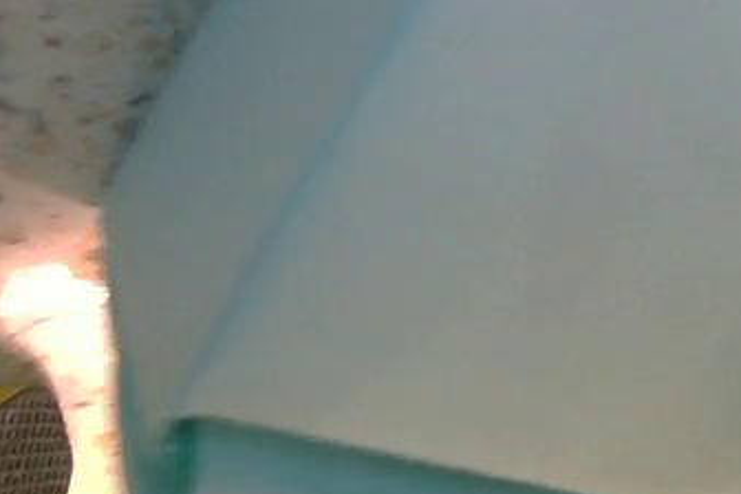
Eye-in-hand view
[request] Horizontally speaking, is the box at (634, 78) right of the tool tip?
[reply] Yes.
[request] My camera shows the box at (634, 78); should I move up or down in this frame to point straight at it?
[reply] Up.
